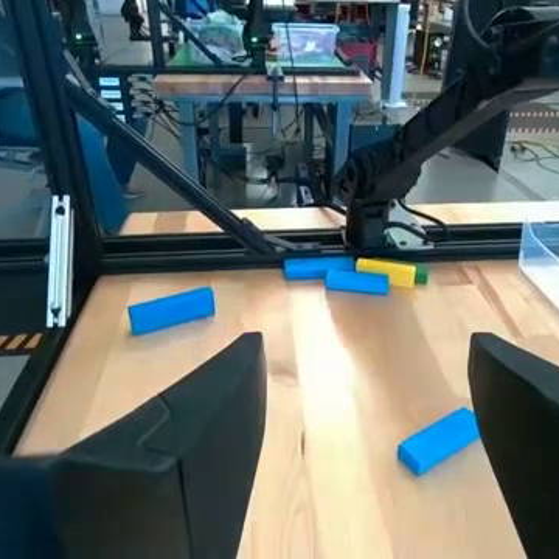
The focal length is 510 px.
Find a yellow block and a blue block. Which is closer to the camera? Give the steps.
Yellow block: pixel (399, 272), depth ~ 62.4 cm
Blue block: pixel (160, 312), depth ~ 53.4 cm
Comparison: 53.4 < 62.4
Closer to the camera: blue block
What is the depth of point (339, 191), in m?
0.685
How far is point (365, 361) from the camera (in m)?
0.507
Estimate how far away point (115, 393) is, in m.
0.460
